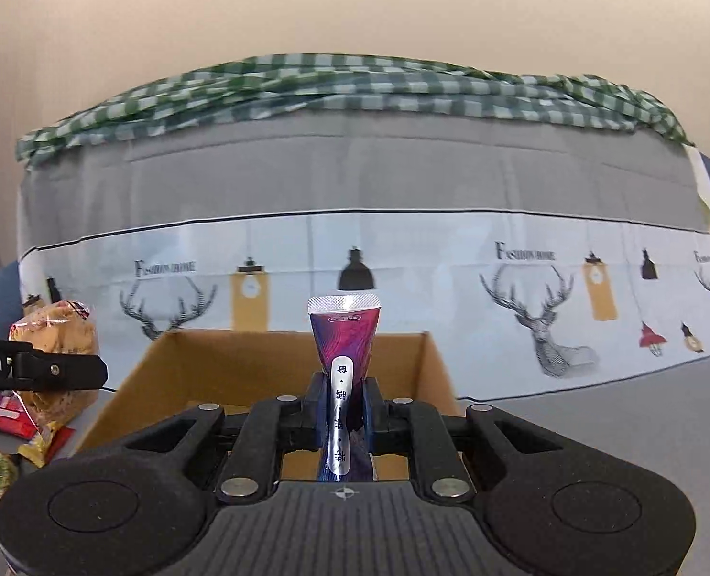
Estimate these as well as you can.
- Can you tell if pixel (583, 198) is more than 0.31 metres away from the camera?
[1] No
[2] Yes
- [2]
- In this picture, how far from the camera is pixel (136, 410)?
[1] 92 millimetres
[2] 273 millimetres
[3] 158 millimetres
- [2]
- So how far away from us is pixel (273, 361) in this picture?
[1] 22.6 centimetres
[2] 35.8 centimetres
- [2]
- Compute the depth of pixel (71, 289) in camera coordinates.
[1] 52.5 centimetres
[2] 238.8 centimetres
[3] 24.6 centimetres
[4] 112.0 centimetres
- [1]
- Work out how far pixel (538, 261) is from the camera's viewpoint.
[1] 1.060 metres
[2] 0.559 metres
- [2]
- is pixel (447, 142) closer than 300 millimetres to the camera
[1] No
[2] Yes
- [1]
